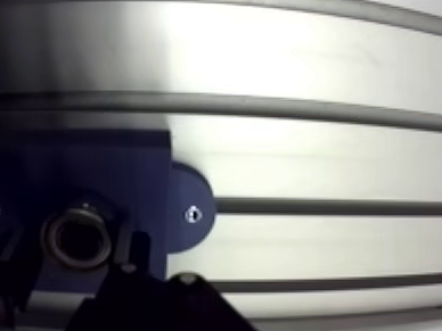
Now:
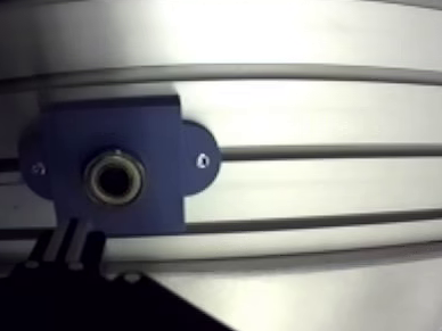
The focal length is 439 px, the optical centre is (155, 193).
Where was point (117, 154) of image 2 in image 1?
[85, 207]
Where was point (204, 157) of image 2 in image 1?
[195, 210]
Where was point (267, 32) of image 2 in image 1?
[283, 59]
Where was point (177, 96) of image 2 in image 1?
[167, 132]
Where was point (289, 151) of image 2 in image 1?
[295, 204]
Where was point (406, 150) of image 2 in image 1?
[426, 207]
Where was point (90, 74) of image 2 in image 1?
[59, 97]
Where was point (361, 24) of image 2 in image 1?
[395, 58]
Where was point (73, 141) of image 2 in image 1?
[31, 182]
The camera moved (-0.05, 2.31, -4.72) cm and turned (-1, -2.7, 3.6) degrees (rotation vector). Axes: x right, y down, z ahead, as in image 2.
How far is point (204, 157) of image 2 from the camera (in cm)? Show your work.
Same point in image 1: (195, 210)
Lens distortion: small
With the camera's turn undone = (195, 210) rotated by (1, 2.7, -3.6) degrees = (217, 199)
Parallax in y = 199 - 157 = 42 px
Pixels from centre = 199 - 193 = 6 px
Depth = (focal length × move down - pixels from centre × move ahead) / parallax = (439 × 2.31 - 6 × (-4.72)) / 42 = (1014.09 - (-28.32)) / 42 = 1042.41 / 42 = 24.8 cm
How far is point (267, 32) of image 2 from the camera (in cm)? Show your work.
Same point in image 1: (283, 59)
Lens distortion: too large to triangulate
Estimated depth ≈ 22.6 cm
